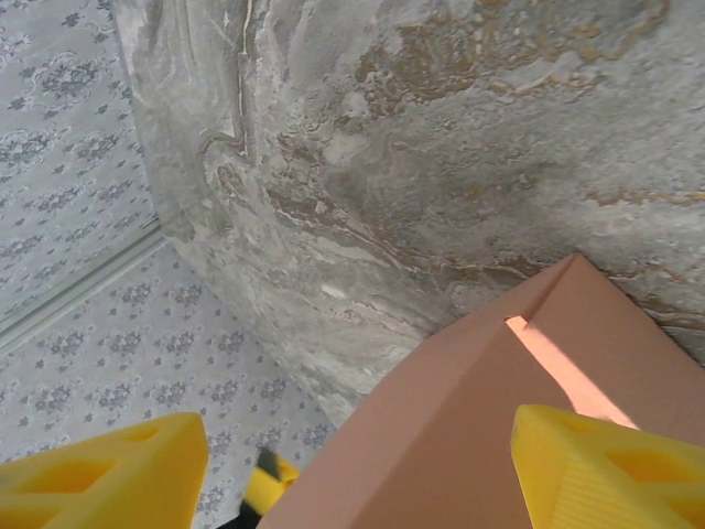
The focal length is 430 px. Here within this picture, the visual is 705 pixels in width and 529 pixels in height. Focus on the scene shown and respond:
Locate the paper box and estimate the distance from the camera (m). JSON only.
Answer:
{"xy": [496, 419], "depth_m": 0.129}

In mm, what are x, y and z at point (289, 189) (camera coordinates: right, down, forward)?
(-44, -51, 290)

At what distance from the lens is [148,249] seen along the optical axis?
2.502 ft

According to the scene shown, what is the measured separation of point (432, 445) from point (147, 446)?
7.8cm

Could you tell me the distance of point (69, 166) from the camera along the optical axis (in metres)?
0.471

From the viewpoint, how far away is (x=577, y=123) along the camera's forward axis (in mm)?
128

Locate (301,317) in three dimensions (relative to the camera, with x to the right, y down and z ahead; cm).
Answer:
(-5.7, 5.8, 46.9)

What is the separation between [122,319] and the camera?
734 millimetres

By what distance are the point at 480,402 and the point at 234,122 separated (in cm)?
23.8

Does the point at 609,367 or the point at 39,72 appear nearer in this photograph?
the point at 609,367

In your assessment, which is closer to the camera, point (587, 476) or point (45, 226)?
point (587, 476)

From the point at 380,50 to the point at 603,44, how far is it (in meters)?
0.079

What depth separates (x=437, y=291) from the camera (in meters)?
0.243

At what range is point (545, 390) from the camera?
137mm

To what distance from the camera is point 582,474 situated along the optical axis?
0.067m

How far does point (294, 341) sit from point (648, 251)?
464mm

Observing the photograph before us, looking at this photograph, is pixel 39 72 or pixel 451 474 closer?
pixel 451 474

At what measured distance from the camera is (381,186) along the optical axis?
0.217 m
